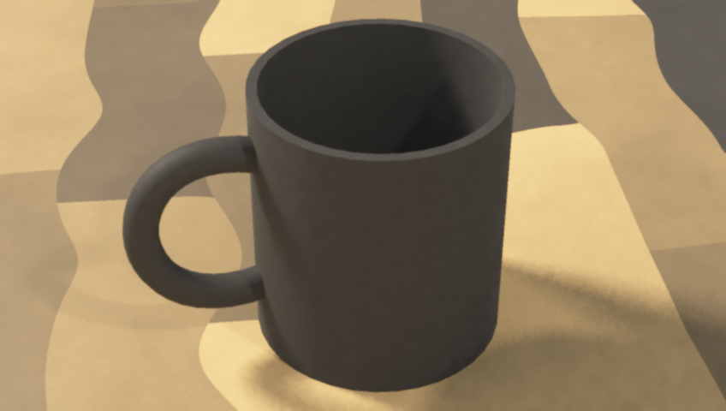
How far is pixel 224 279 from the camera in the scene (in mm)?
389

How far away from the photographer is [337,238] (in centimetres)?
35.7

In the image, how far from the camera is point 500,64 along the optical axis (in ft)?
1.238

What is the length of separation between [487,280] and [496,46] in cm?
17.9

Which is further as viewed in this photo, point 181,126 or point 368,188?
point 181,126

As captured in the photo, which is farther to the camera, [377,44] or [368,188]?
[377,44]

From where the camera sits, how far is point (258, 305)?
15.92 inches

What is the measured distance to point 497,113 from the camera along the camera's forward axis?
35.8 centimetres

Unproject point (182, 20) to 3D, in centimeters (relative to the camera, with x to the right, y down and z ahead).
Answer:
(-7.3, -7.5, 55.8)

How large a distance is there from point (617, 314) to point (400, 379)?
0.074m

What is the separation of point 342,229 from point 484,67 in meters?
0.066

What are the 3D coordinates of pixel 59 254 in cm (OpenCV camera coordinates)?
(-9.6, 1.6, 43.7)

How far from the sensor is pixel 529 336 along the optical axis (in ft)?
1.332

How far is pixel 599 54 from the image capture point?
537mm

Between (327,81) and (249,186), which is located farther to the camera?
(249,186)

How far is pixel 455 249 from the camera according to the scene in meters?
0.364

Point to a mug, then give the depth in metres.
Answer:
(355,224), 0.353 metres

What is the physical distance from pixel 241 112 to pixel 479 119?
133mm
